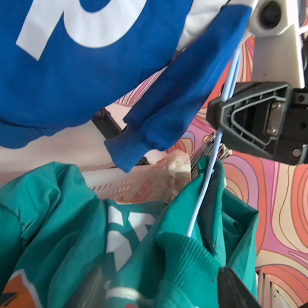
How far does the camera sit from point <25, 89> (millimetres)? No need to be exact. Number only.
197

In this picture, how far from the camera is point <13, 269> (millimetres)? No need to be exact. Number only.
151

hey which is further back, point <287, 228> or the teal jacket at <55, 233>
point <287, 228>

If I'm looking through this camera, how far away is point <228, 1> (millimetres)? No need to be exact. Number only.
207

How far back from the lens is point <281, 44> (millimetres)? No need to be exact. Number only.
208

